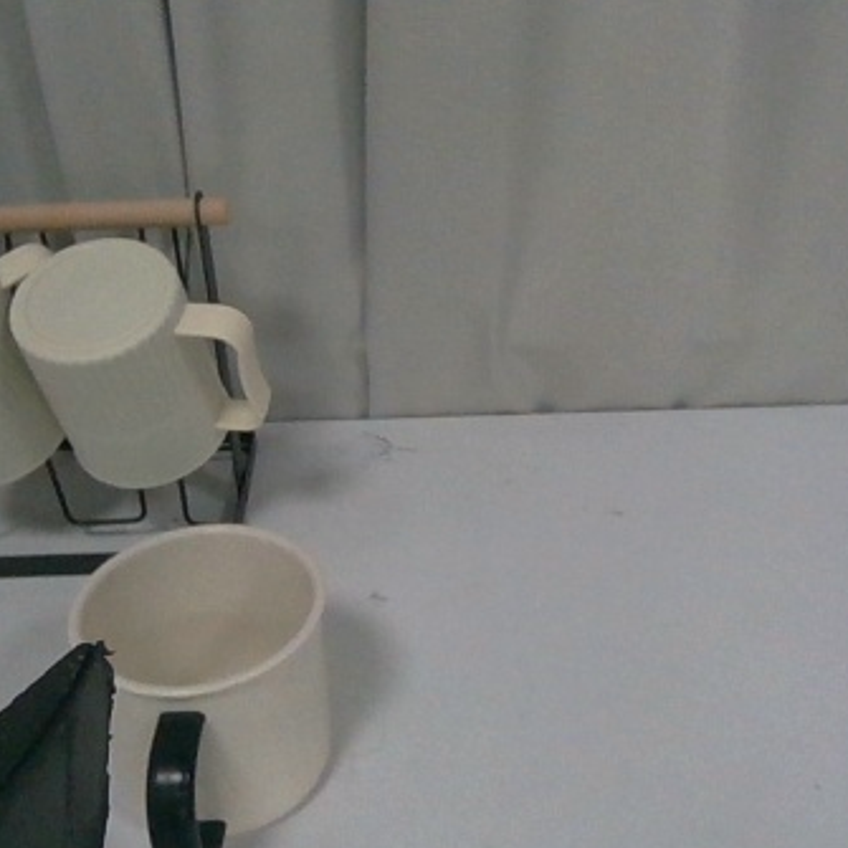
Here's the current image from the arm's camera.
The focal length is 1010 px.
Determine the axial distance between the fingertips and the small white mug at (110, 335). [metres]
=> 0.312 metres more.
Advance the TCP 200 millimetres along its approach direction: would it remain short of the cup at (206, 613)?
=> yes
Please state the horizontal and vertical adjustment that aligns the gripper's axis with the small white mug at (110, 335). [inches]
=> Shift 5.2 inches to the left and 4.4 inches down.
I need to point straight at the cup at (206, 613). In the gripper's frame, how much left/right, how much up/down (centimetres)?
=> To center the cup at (206, 613) on the tool axis, the gripper moves 9.3 centimetres to the left and 22.1 centimetres down.
